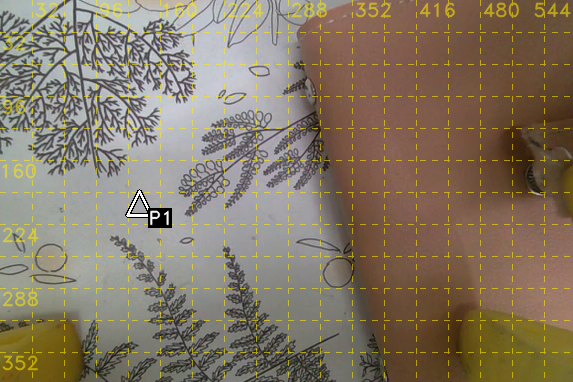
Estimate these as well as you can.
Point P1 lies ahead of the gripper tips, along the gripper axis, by 18 mm.
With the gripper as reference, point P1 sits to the left.
